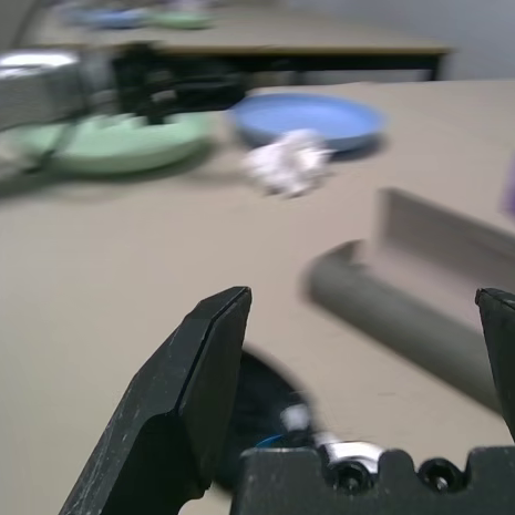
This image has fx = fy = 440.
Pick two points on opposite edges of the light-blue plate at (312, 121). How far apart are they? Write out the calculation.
True size ≈ 17.8 cm
Edge pixels: (230, 115), (382, 127)
Size in the image = √((382 - 230)² + (127 - 115)²) = 152 px
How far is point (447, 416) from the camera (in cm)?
20.8
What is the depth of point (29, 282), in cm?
25.6
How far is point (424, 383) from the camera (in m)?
0.224
